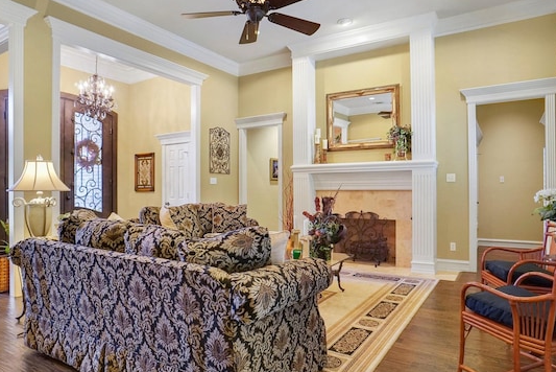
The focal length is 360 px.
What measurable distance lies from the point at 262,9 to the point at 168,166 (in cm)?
452

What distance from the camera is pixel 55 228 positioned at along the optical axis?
13.1ft

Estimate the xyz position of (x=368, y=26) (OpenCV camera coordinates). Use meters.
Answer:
(1.32, -2.30, 5.26)

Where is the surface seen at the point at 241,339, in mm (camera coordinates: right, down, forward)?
(-164, 689, 1614)

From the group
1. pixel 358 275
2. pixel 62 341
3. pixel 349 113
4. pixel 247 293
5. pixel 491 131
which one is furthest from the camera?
pixel 491 131

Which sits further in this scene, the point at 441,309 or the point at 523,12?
the point at 523,12

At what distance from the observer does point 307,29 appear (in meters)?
3.67

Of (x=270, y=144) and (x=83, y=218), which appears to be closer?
(x=83, y=218)

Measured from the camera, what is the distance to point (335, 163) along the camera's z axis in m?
5.70

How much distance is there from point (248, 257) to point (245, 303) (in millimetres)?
355

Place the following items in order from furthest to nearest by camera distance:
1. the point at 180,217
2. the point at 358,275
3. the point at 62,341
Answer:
the point at 358,275 → the point at 180,217 → the point at 62,341

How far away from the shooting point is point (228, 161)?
670 cm

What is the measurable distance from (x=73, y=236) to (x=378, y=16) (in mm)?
4551

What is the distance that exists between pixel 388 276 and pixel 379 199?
1.25 metres

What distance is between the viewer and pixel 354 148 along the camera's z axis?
18.6ft

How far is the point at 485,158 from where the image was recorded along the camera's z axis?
7.04m

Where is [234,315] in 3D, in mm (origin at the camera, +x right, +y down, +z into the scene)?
(-186, 551, 1533)

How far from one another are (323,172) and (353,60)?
183cm

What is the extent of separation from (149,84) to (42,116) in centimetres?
363

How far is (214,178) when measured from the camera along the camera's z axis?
252 inches

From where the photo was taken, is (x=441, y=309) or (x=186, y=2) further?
(x=186, y=2)

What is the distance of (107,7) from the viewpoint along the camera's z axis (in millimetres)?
4674

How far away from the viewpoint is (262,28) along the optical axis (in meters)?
5.32
